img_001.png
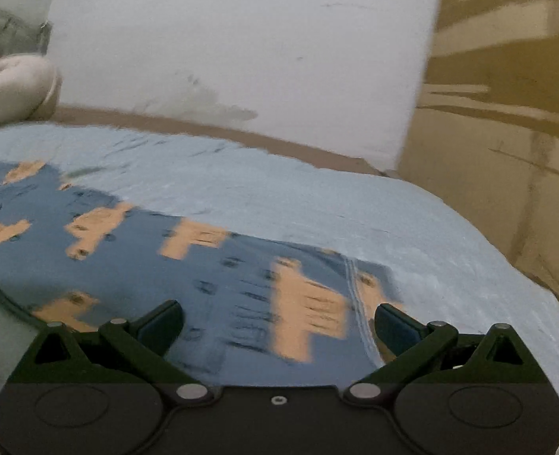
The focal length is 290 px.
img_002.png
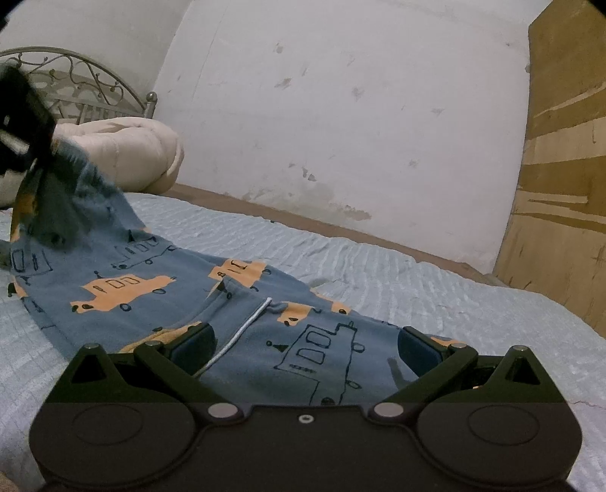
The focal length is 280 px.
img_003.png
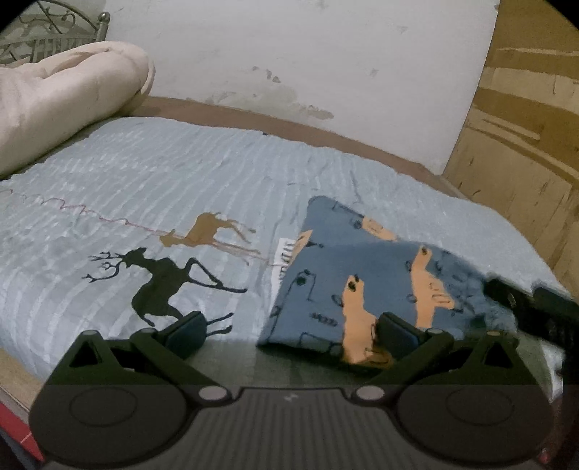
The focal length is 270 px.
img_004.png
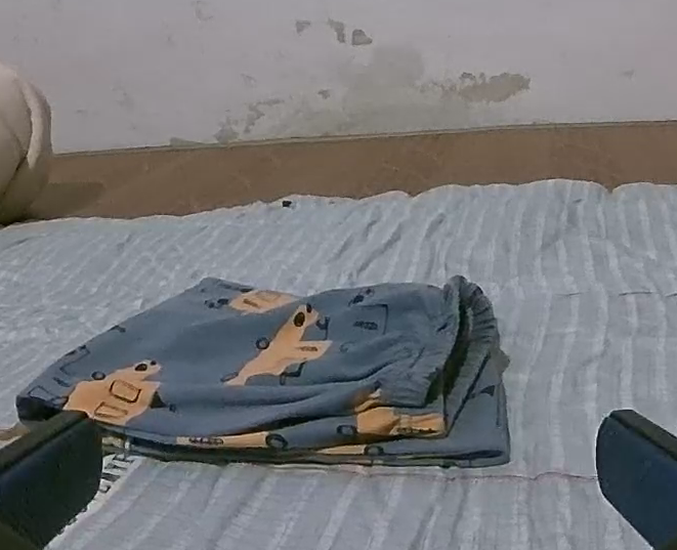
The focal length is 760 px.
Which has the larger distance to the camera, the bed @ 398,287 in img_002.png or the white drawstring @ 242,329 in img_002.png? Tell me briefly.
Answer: The more distant is the bed.
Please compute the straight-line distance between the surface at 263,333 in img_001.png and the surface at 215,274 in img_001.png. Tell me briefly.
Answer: That's roughly 5.8cm.
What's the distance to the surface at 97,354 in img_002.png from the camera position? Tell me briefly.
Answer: Depth: 6.9cm.
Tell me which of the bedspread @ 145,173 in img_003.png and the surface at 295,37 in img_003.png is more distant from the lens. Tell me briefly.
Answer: The surface at 295,37 in img_003.png.
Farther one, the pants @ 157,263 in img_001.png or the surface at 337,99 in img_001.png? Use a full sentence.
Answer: The surface at 337,99 in img_001.png is the more distant one.
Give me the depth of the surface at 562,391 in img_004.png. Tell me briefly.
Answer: Maybe 38.0cm.
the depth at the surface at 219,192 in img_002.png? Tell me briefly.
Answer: 152.1cm or so.
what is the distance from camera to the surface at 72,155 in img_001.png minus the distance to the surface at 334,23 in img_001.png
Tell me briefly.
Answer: Close to -75.1cm.
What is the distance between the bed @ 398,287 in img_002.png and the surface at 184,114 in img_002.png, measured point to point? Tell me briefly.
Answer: That's roughly 167.4cm.
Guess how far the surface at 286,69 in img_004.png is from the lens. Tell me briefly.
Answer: I'd estimate 159.9cm.
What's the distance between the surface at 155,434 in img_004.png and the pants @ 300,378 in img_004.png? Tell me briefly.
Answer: Estimated: 7.7cm.
